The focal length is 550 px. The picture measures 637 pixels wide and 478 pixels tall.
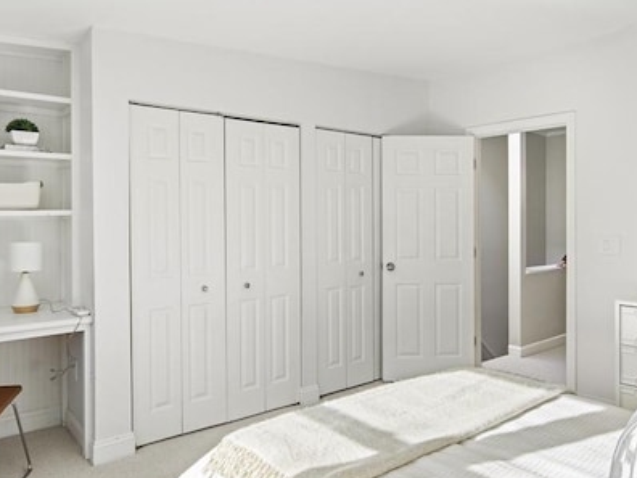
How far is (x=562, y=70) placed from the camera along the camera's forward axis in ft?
12.5

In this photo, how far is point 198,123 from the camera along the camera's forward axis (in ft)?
11.6

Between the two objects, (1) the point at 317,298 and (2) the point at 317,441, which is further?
(1) the point at 317,298

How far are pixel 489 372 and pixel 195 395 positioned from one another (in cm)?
193

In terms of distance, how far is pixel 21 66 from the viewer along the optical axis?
3.57 m

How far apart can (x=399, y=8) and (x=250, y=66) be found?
43.8 inches

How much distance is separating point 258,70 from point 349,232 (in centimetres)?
135

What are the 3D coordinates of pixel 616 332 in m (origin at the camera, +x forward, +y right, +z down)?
(3.10, 1.69, 0.53)

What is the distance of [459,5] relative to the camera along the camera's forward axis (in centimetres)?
305

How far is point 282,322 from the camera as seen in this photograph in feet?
12.7

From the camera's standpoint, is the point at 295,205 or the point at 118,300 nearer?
the point at 118,300

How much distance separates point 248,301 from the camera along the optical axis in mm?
3708

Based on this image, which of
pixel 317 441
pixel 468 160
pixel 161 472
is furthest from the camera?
pixel 468 160

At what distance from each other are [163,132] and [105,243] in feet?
2.48

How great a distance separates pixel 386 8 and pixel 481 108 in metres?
1.53

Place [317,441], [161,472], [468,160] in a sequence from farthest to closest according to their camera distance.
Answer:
1. [468,160]
2. [161,472]
3. [317,441]

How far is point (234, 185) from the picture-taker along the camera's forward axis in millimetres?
3659

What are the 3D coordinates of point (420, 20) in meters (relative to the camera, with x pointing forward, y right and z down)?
(3.27, 0.59, -1.25)

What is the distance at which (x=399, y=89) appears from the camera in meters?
4.54

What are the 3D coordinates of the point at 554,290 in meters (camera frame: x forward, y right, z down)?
(5.78, 2.48, 0.55)

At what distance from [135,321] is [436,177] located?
2.49 metres

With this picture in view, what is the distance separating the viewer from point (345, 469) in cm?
143

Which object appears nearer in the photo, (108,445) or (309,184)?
(108,445)
